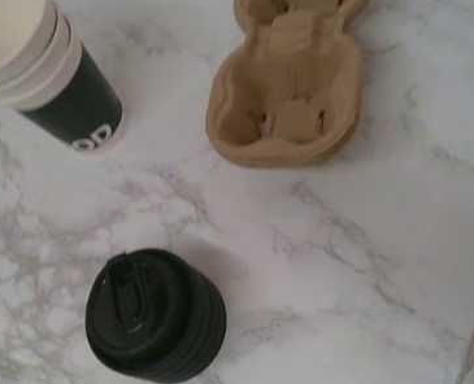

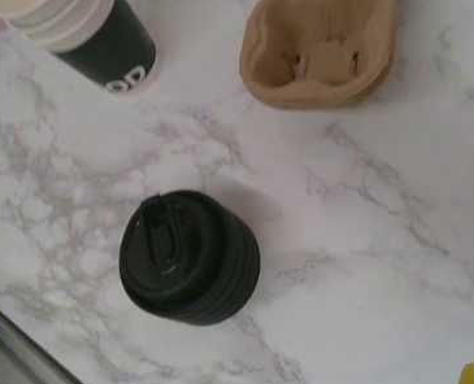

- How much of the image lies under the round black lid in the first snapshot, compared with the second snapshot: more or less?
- Less
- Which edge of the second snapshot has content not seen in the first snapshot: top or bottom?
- Bottom
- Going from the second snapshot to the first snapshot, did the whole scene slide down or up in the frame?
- Down
